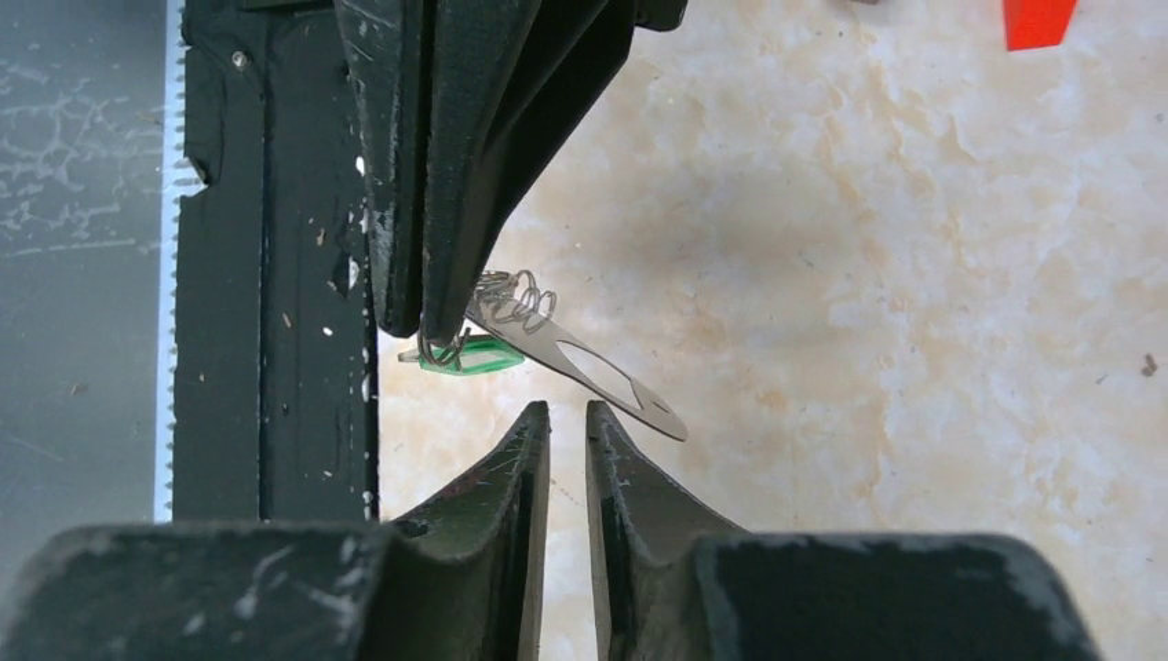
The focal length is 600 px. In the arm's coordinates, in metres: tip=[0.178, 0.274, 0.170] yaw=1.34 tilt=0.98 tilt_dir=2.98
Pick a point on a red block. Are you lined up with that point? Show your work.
Red block: at (1032, 30)
Going straight down, the gripper lands at: (608, 408)
Offset right in the image: about 0.211 m
Offset up in the image: about 0.185 m
Image right, in the arm's axes = (cos(yaw), sin(yaw)) = (cos(1.34), sin(1.34)) = (0.229, 0.973)
Image up, in the arm's axes = (-sin(yaw), cos(yaw)) = (-0.973, 0.229)
Move = offset right * image right + offset up * image up = 0.211 * (0.229, 0.973) + 0.185 * (-0.973, 0.229) = (-0.132, 0.248) m
Goal = tip + move = (0.178, 0.274) + (-0.132, 0.248) = (0.046, 0.522) m
Distance to move = sqrt((-0.132)^2 + 0.248^2) = 0.281 m
Lined up (within 0.02 m)? 0.281 >= 0.02, so no
